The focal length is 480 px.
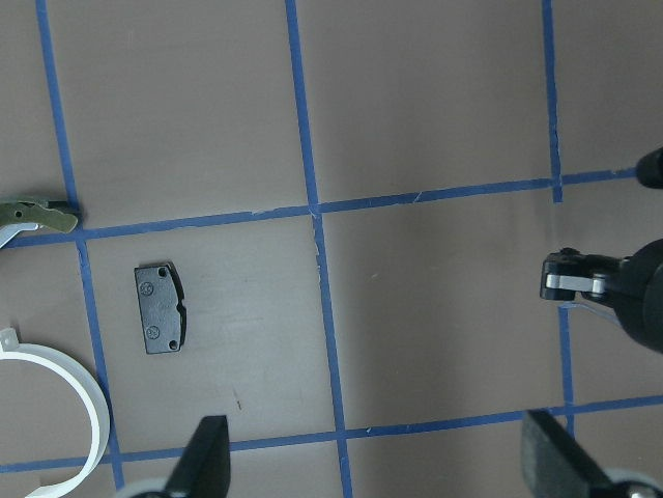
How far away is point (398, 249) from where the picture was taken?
48.7 centimetres

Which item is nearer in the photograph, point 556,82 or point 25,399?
point 556,82

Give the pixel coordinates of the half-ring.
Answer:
(91,413)

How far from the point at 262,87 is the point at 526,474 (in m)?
0.418

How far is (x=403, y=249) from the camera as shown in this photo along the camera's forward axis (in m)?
0.487

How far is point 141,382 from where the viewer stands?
50.3 cm

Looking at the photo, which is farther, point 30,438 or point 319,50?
point 30,438

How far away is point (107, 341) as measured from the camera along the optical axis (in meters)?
0.498

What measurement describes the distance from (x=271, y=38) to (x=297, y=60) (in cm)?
3.2

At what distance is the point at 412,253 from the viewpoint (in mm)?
487

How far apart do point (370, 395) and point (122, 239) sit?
11.85 inches

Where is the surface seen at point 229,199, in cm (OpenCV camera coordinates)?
(-10.5, -5.1, 48.2)

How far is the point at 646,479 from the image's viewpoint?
1.678 feet

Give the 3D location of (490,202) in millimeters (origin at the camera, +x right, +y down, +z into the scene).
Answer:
(156, -48, 481)

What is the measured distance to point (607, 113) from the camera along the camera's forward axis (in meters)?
0.471

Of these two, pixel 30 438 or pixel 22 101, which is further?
pixel 30 438

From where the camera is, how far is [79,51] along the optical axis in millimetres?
467

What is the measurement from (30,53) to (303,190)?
29.7cm
